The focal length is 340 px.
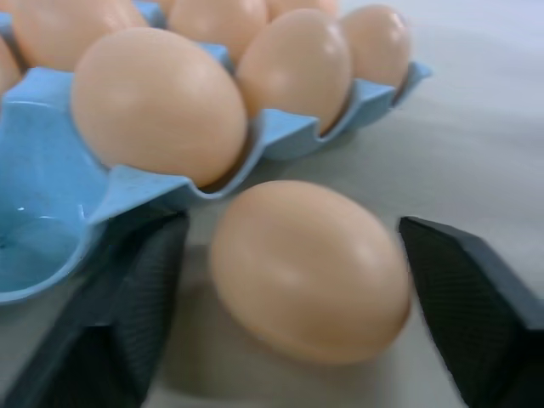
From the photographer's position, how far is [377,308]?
2.92 inches

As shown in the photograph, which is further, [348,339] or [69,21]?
[69,21]

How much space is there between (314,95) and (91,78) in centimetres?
6.6

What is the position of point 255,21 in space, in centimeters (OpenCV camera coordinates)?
(-0.7, -7.5, 13.6)

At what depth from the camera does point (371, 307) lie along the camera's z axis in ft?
0.24

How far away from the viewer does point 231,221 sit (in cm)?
8.6

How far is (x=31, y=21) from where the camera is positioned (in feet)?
0.34

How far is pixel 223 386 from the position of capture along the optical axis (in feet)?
0.26

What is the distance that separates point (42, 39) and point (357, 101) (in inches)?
4.24

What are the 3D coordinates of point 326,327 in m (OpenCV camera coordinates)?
(0.012, 0.027, 0.073)

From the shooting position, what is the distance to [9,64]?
104mm

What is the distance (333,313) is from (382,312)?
0.01 m

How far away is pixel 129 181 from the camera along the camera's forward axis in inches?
3.09

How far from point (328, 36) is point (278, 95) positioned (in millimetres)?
26

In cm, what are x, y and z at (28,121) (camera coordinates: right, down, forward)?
(-6.9, -2.4, 9.4)

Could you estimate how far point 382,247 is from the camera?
0.260 feet

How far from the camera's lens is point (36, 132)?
95mm

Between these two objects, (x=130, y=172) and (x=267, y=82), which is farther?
(x=267, y=82)

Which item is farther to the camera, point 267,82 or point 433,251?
point 267,82

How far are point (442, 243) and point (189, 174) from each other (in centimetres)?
6.6

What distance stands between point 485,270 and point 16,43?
0.15 meters
